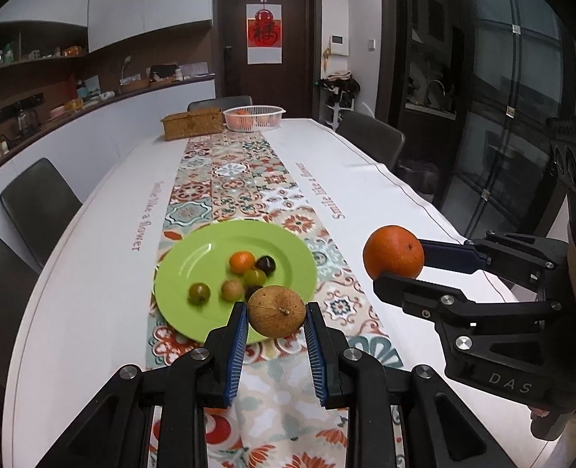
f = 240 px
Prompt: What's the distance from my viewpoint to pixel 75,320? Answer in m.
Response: approximately 0.24 meters

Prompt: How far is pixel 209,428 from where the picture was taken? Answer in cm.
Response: approximately 17 centimeters

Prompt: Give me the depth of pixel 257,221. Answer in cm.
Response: approximately 40 centimeters

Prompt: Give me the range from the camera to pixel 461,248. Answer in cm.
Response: approximately 13 centimeters

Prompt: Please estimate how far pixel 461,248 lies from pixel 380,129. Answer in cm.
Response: approximately 72 centimeters

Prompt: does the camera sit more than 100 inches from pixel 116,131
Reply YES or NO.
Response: NO

